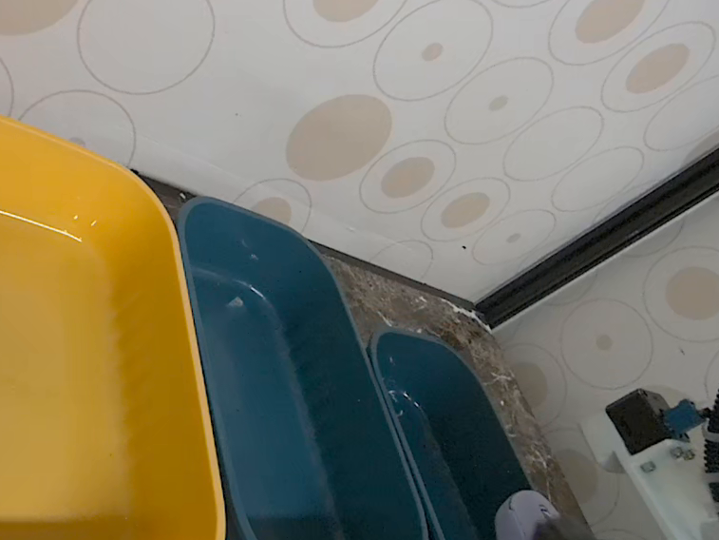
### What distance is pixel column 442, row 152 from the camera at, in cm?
67.9

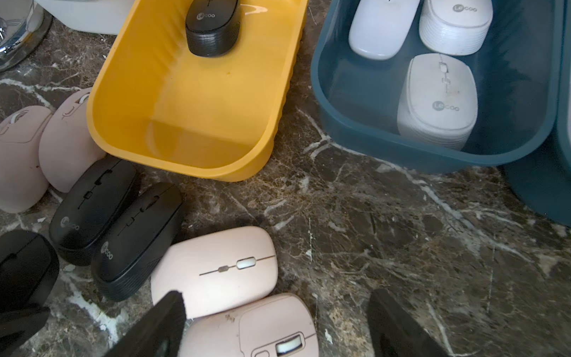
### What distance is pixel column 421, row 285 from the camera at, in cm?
20.1

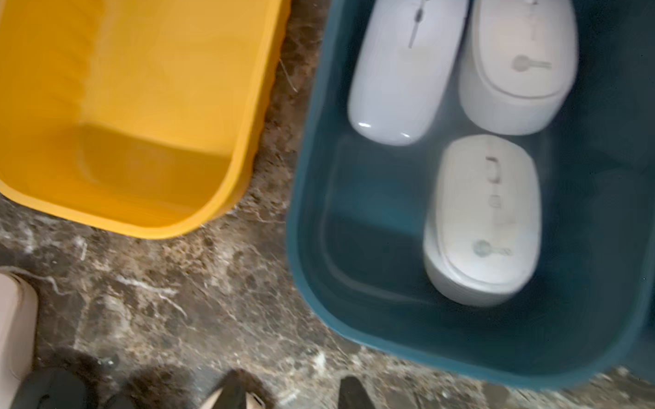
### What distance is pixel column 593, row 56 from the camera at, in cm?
20.9

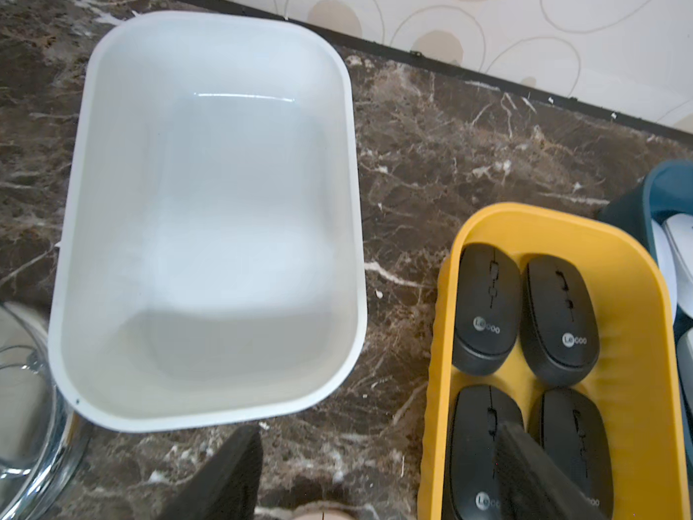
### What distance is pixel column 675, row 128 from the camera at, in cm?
37.1

